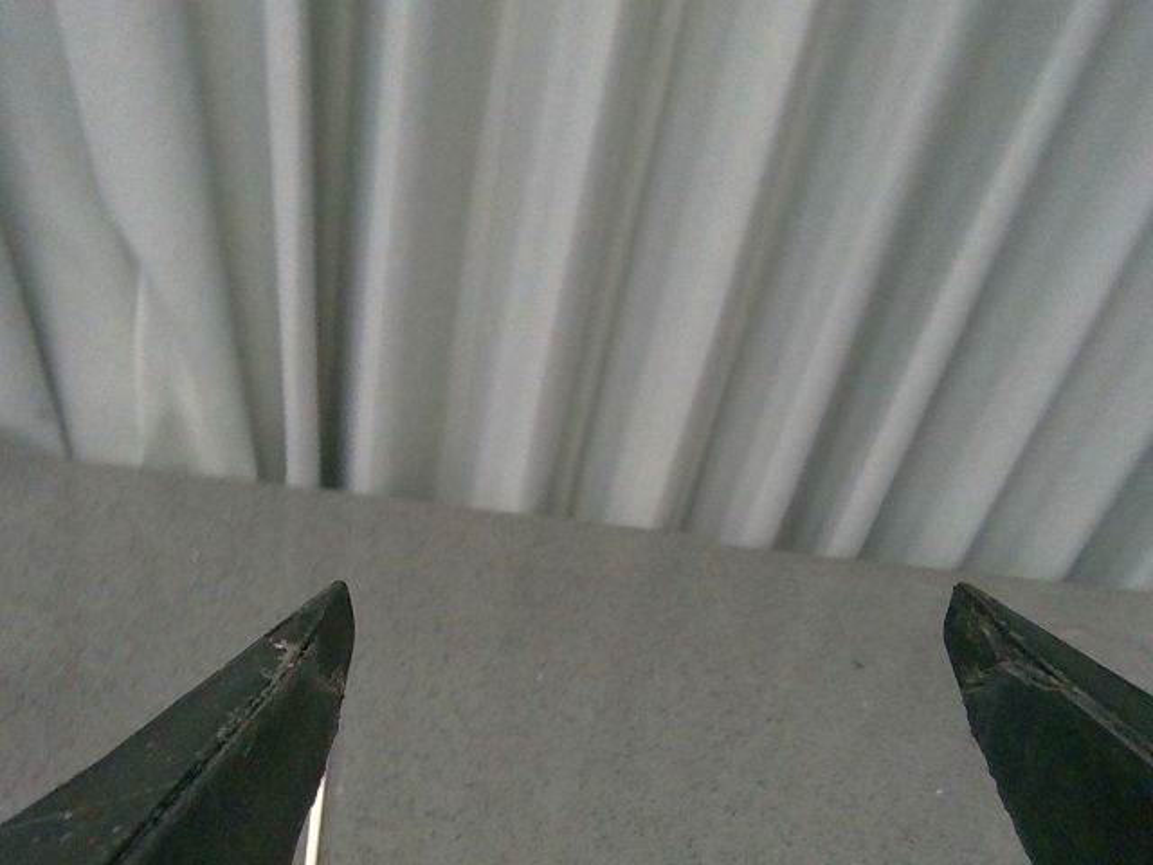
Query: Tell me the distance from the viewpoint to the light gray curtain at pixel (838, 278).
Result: Around 60.4 cm.
